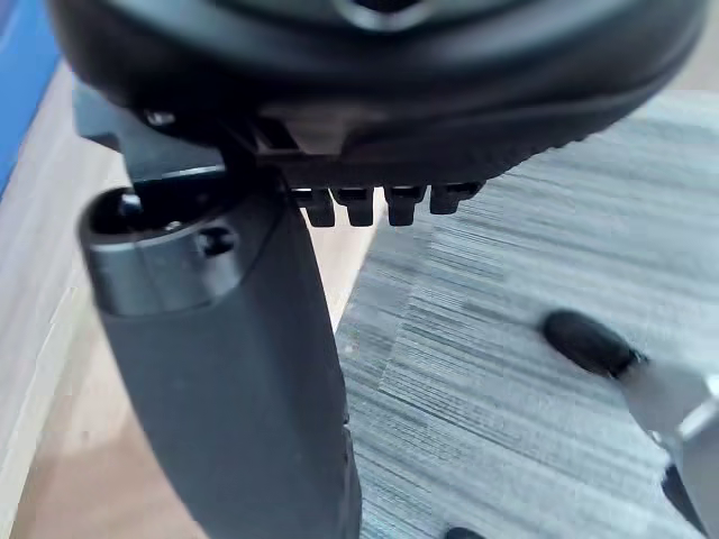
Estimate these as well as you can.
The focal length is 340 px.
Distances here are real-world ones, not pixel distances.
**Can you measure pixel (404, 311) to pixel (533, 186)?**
12.1 inches

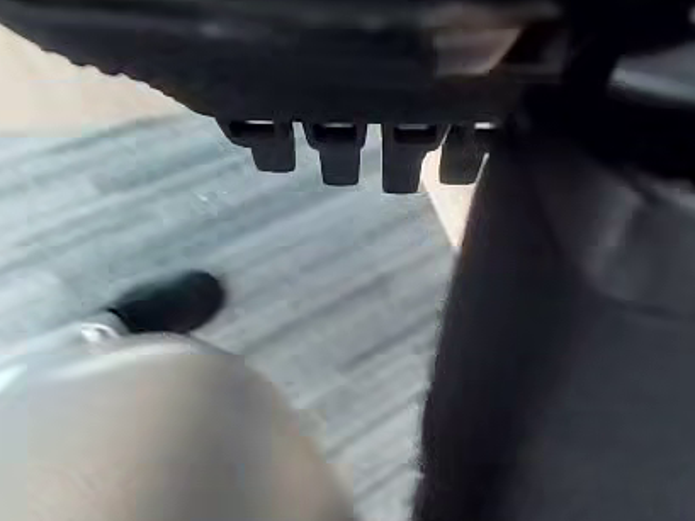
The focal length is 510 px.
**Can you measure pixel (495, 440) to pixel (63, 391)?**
2.9 inches

